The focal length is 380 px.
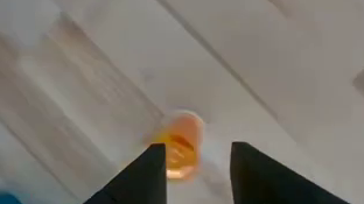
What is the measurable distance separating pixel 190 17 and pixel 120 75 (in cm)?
5.3

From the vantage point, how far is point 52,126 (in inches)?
9.07

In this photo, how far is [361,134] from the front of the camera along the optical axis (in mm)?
213

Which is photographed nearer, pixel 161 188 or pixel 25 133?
pixel 161 188

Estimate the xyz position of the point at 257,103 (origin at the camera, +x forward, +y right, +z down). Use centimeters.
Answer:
(21.7, 4.3, 0.1)

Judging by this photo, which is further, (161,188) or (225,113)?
(225,113)

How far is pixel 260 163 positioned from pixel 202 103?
13.0 cm

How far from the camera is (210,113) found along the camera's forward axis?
0.220m

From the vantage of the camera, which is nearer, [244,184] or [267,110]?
[244,184]

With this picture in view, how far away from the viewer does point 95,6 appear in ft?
0.722

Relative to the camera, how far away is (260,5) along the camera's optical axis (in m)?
0.211

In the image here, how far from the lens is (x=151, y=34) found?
21.9cm

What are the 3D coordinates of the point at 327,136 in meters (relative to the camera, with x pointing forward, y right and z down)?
(0.215, 0.081, 0.020)

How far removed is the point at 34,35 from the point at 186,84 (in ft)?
0.318

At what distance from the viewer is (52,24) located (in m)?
0.224

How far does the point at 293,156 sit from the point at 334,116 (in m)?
0.032

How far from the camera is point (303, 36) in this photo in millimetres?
211
